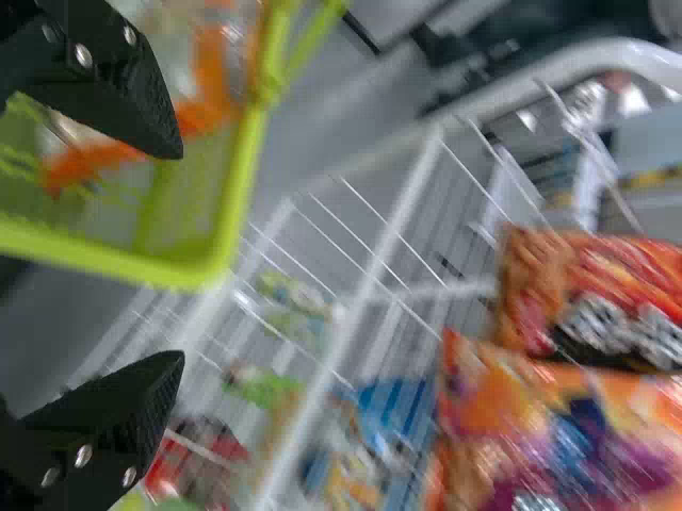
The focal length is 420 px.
What distance is pixel column 651, row 278 from the camera at?
[A] 14.0 in
[B] 20.8 in
[A]
Distance from camera: which is greater, pixel column 582, row 261 or pixel column 345, row 110?
[A] pixel column 345, row 110
[B] pixel column 582, row 261
[A]
distance from pixel column 400, row 35 to pixel column 651, row 278?
[A] 105.2 in
[B] 68.2 in
[B]
